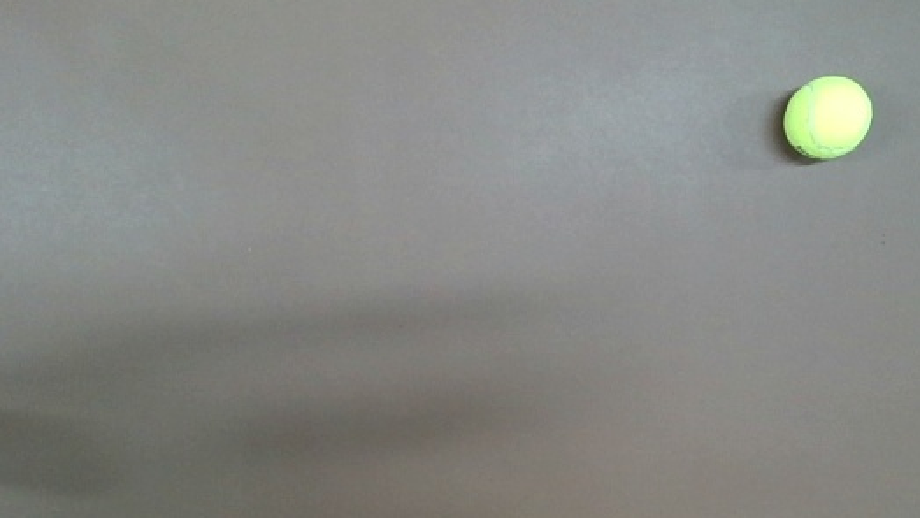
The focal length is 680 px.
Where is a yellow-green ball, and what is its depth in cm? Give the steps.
Pixel: (829, 109)
Edge pixels: (809, 81), (846, 154)
Apparent span = √((846 − 809)² + (154 − 81)²) = 82 px
True span ≈ 6.5 cm
Depth = focal length × true span ÷ apparent span = 680 × 6.5 ÷ 82 = 53.9 cm
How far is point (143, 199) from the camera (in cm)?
61.6
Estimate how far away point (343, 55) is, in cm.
58.7
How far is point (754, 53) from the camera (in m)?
0.58
